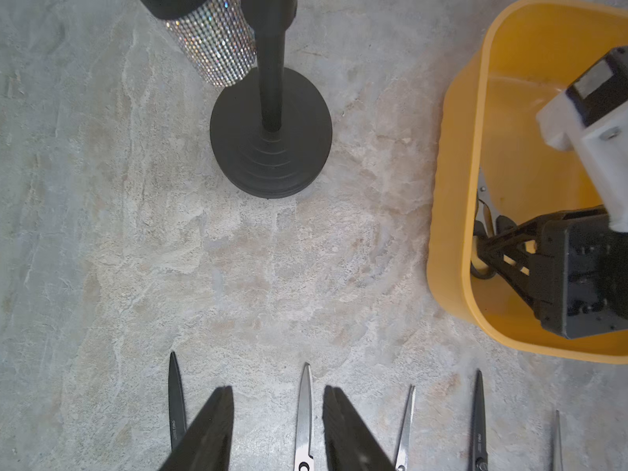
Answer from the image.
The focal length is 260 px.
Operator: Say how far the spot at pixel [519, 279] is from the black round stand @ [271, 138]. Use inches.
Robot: 8.5in
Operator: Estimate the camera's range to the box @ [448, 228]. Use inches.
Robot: 8.7in
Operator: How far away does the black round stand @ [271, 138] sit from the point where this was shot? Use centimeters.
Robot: 22.4cm
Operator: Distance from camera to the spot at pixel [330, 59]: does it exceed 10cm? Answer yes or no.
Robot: yes
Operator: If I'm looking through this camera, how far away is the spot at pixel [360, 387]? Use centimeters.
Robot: 23.9cm
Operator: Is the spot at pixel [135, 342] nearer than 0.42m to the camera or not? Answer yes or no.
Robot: yes
